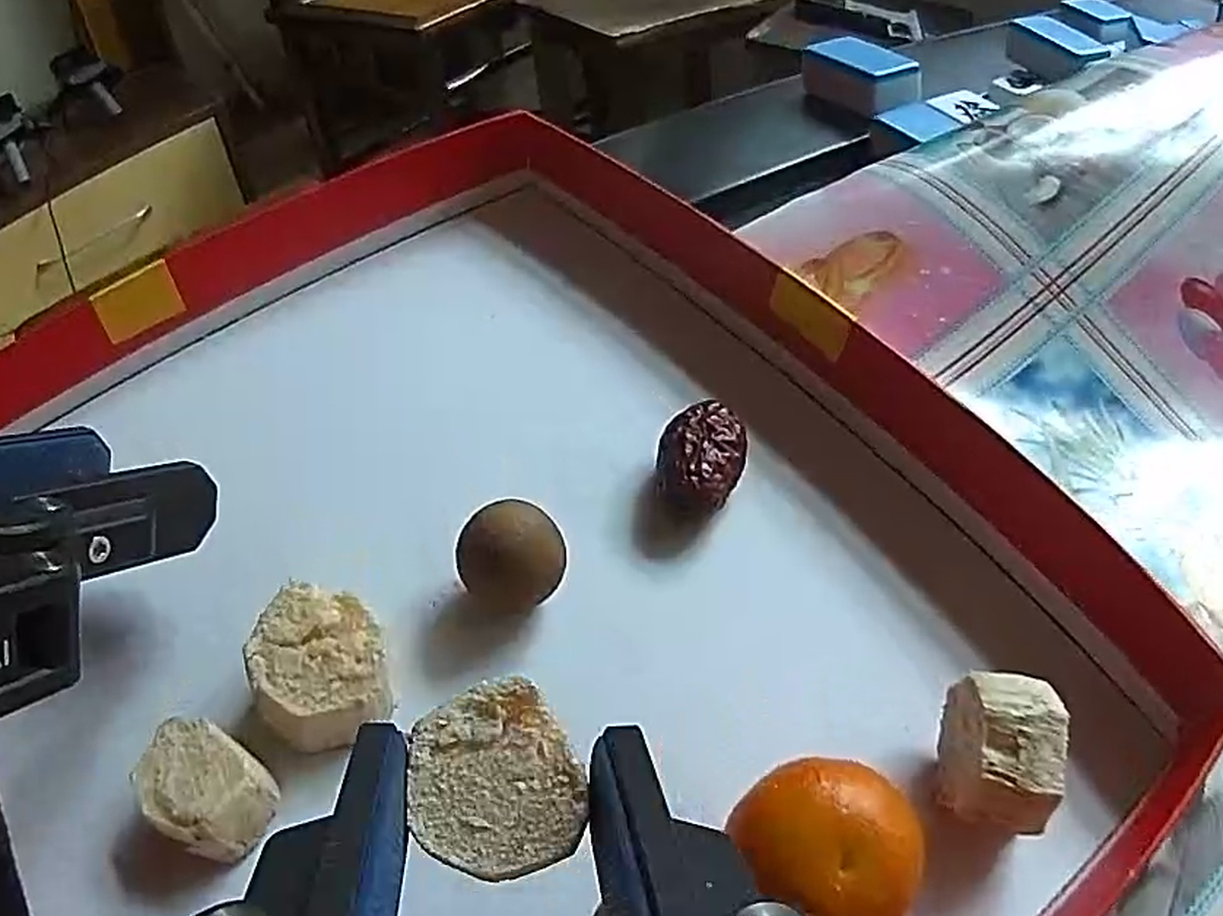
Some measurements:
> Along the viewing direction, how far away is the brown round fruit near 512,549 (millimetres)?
Approximately 170 millimetres.
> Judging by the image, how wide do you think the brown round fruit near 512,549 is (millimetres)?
Approximately 21 millimetres.
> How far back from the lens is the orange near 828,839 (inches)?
Approximately 4.8 inches.
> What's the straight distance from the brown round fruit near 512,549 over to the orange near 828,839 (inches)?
Approximately 3.1 inches.
